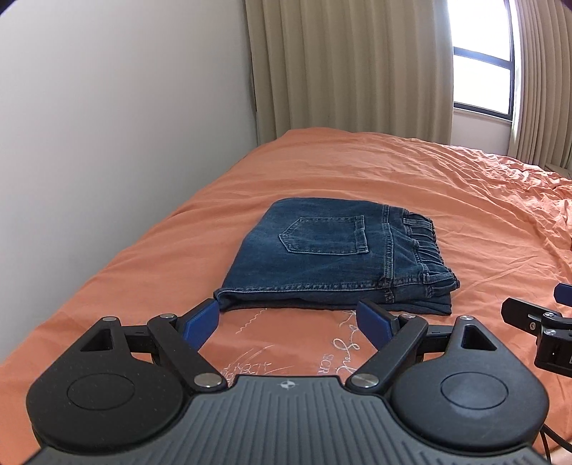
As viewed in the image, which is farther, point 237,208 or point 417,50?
point 417,50

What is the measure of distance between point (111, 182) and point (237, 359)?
866 mm

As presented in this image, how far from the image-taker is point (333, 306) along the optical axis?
31.2cm

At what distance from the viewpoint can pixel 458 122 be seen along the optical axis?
4.763ft

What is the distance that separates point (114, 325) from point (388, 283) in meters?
0.29

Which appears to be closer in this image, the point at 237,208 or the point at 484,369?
the point at 484,369

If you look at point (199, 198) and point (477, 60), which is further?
point (477, 60)

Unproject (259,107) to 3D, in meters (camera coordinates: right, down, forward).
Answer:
(-0.188, -0.920, 1.701)

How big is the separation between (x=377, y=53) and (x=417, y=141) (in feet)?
2.46

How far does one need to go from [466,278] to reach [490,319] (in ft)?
0.29

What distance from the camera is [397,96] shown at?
1389mm

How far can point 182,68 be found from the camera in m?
1.01

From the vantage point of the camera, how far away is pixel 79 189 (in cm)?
67.6

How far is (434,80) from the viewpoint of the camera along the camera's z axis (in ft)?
4.09

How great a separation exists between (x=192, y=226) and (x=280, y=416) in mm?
496

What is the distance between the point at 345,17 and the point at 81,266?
1.91 meters

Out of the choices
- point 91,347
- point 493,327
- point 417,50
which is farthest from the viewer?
point 417,50

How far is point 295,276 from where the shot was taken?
12.98 inches

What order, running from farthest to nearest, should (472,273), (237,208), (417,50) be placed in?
(417,50) → (237,208) → (472,273)

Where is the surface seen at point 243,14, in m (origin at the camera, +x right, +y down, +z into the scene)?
(-0.298, -1.567, 1.356)

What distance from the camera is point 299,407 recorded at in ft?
0.17

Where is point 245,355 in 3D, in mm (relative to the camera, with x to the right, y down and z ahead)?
(-43, 120, 263)

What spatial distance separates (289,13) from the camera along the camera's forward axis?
4.278 feet
